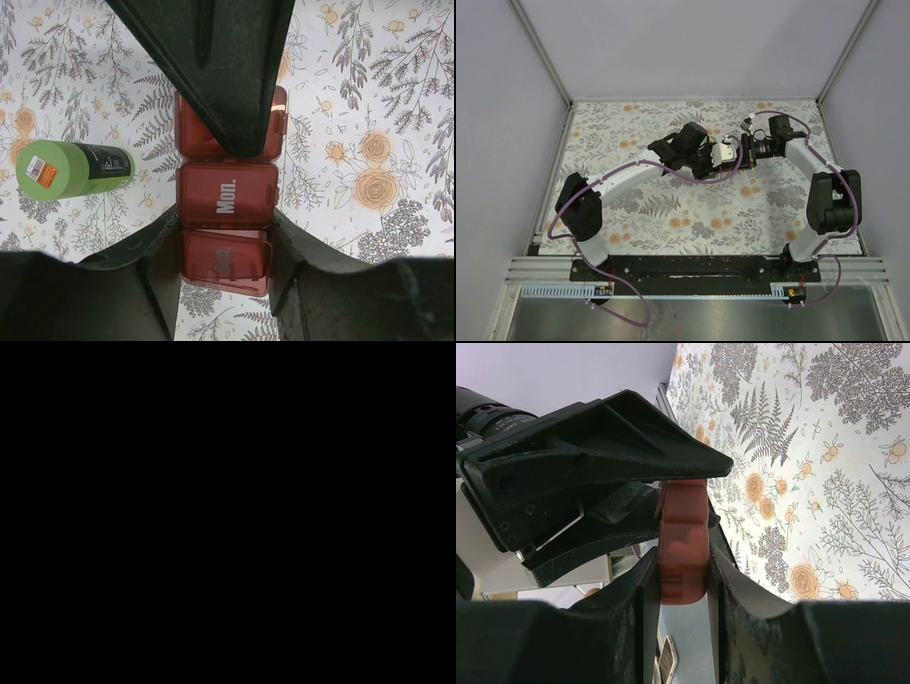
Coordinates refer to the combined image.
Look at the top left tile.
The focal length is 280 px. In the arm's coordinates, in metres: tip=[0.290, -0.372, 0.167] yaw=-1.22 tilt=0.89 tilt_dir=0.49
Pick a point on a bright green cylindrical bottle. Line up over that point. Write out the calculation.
Bright green cylindrical bottle: pixel (72, 169)
Spot straight below the gripper: (224, 208)
Error right in the picture: about -0.132 m
Error up in the picture: about 0.022 m
Picture right, in the arm's axes = (cos(yaw), sin(yaw)) = (cos(-1.22), sin(-1.22)) = (0.344, -0.939)
Picture up, in the arm's axes = (-sin(yaw), cos(yaw)) = (0.939, 0.344)
Move = error right * picture right + error up * picture up = -0.132 * (0.344, -0.939) + 0.022 * (0.939, 0.344) = (-0.025, 0.132) m
Goal = tip + move = (0.290, -0.372) + (-0.025, 0.132) = (0.265, -0.240) m
Distance to move = sqrt((-0.025)^2 + 0.132^2) = 0.134 m
Lined up to begin with (within 0.02 m)? 0.134 >= 0.02, so no
